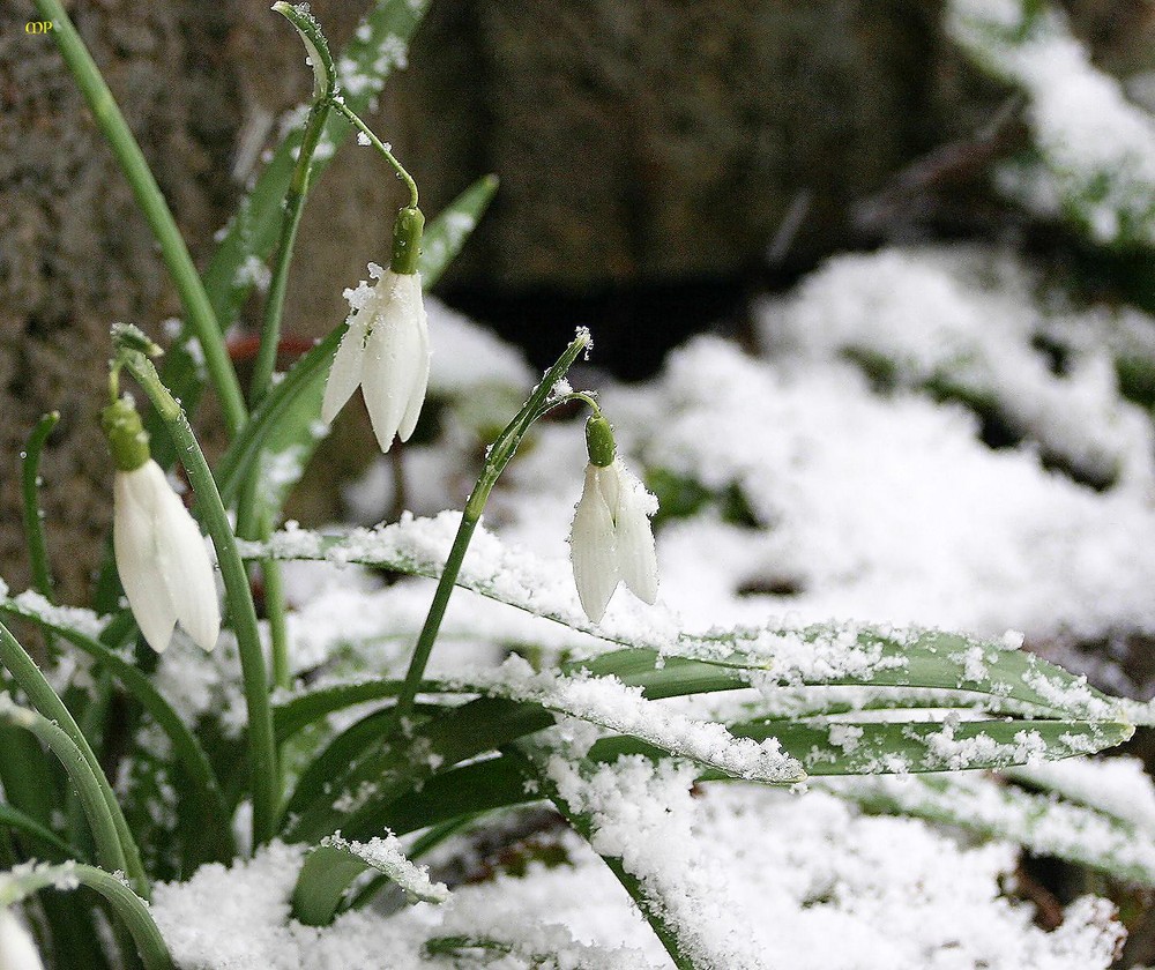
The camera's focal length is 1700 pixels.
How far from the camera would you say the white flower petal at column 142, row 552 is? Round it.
20 centimetres

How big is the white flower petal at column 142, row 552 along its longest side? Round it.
2 centimetres

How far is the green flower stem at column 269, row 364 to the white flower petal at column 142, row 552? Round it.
7 centimetres

